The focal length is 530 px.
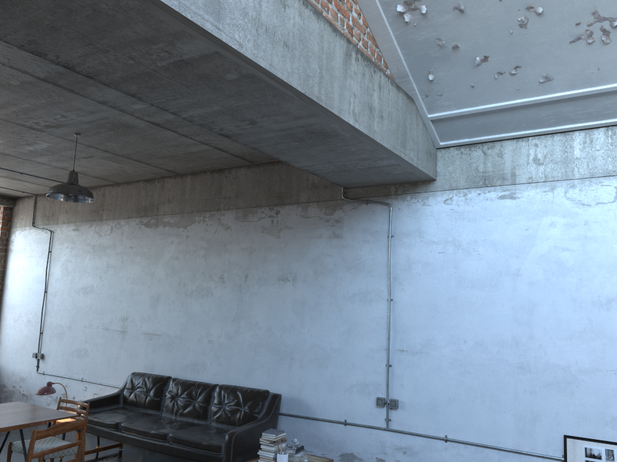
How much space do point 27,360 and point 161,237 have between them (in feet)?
12.2

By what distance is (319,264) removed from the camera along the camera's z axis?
6.36 m

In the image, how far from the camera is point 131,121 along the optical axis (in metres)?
5.62

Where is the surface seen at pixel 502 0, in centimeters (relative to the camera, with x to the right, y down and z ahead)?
(152, -180, 418)

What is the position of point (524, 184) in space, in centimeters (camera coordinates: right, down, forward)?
(211, -45, 523)

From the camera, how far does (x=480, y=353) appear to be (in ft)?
17.2

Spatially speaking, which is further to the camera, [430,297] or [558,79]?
[430,297]

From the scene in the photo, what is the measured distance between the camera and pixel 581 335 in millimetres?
4786

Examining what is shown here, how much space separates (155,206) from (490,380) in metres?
5.31

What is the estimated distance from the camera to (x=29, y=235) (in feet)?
32.0

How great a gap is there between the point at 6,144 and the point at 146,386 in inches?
140

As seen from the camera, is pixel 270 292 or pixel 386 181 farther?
pixel 270 292

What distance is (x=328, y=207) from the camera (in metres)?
6.41

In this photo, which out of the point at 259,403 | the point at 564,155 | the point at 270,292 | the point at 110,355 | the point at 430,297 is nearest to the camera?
the point at 564,155

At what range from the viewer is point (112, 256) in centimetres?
843

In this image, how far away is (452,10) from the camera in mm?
4362

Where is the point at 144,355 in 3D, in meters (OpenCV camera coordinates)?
(-2.38, 1.81, 7.73)

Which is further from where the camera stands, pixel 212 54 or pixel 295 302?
pixel 295 302

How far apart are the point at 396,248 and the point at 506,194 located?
1.28 m

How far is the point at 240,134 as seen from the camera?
4424 mm

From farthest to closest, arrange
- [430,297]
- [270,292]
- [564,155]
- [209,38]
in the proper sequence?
[270,292], [430,297], [564,155], [209,38]

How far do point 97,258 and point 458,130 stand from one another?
19.8 feet

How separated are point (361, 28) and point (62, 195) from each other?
12.8 feet
